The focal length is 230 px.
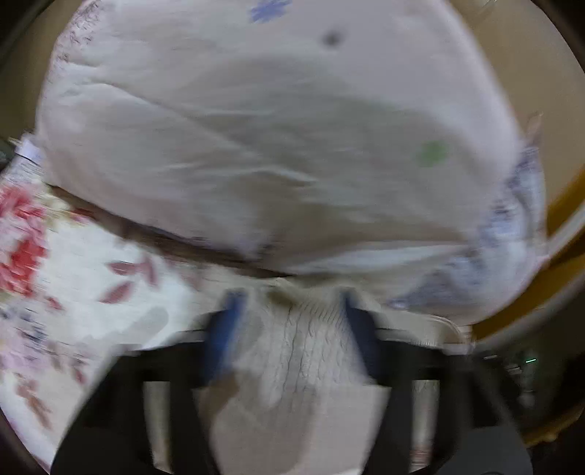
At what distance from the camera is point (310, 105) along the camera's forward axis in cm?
8.4

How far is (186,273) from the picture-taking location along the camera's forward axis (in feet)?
0.635

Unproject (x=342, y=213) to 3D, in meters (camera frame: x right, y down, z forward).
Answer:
(0.029, -0.018, 0.131)

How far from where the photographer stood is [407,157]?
100 mm

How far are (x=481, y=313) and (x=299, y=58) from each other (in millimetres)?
480

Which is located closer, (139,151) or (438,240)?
(139,151)

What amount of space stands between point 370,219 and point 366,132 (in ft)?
0.190

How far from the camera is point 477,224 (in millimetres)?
141

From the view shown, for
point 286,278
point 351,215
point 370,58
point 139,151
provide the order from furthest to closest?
1. point 286,278
2. point 351,215
3. point 139,151
4. point 370,58

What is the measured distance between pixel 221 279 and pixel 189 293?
36 mm

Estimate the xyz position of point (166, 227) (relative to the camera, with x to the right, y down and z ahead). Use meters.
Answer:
(-0.097, -0.012, 0.151)

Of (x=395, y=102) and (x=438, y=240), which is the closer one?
(x=395, y=102)

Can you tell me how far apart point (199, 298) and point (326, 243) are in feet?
0.413

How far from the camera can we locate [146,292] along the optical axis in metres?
0.162

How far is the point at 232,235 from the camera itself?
0.514 feet

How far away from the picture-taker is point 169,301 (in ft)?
0.564

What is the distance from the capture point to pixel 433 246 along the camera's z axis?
0.161m
